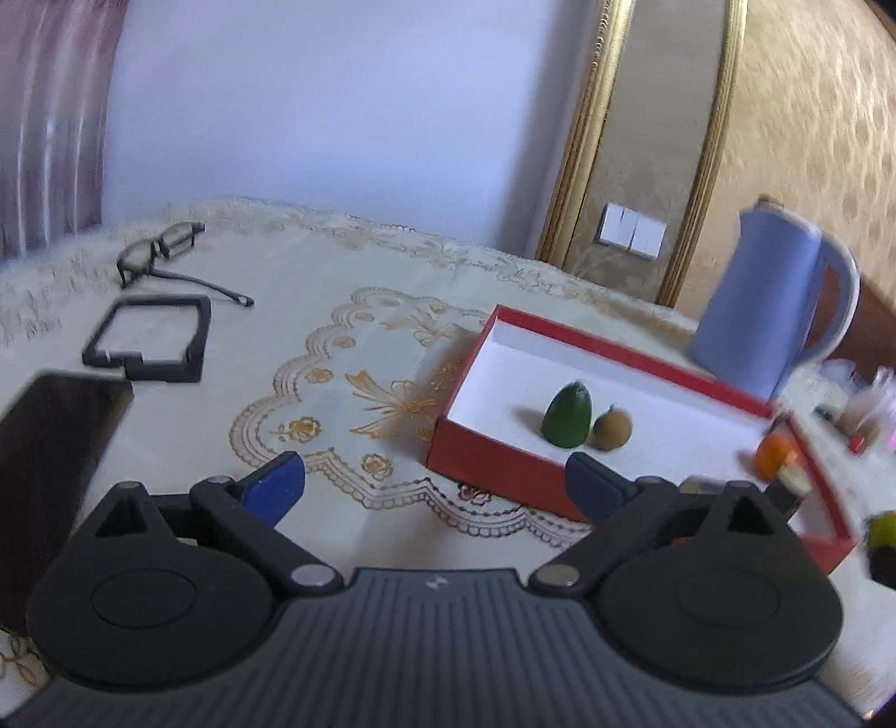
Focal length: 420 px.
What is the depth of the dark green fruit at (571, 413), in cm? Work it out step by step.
True size ≈ 4.0 cm
Edges: (556, 445), (585, 386)
Apparent size = √((585 − 556)² + (445 − 386)²) = 66 px
Distance from the camera = focal length × true size ÷ apparent size = 420 × 4.0 ÷ 66 = 25.5 cm
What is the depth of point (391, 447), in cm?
21.9
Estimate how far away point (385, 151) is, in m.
0.87
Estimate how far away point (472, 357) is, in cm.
26.5
